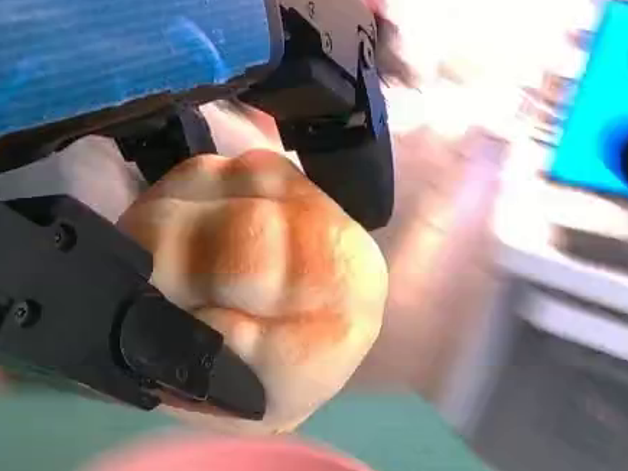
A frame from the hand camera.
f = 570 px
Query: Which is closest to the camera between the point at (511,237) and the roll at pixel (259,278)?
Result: The nearer one is the roll at pixel (259,278).
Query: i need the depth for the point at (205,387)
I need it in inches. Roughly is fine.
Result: 4 inches from the camera.
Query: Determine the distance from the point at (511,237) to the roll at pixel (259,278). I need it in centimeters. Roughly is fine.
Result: Looks like 98 centimeters.
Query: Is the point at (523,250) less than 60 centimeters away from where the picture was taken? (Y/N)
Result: N.
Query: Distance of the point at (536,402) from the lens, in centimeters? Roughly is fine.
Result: The depth is 106 centimeters.
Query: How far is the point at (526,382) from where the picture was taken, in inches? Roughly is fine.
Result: 42 inches from the camera.
